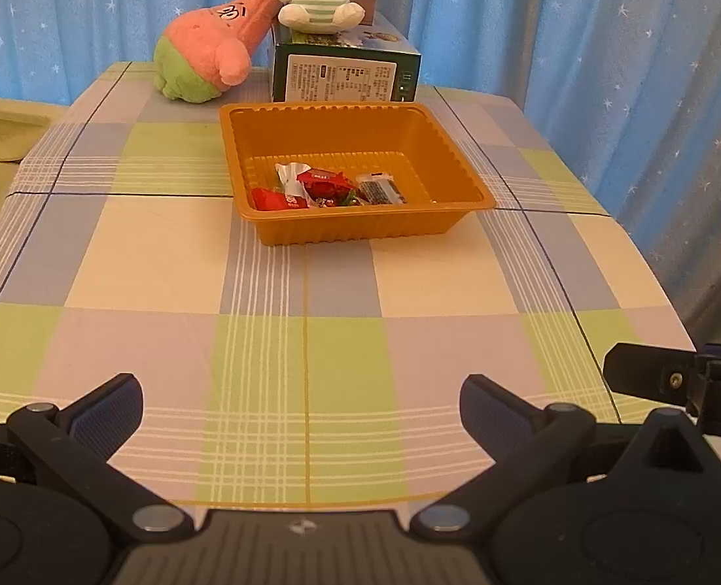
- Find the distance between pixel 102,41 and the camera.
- 37.6in
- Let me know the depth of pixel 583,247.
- 23.2in
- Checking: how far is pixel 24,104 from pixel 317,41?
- 34.3in
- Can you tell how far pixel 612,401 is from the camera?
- 16.7in
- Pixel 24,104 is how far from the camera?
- 37.4in
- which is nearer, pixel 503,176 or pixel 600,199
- pixel 503,176
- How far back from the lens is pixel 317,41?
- 23.6in
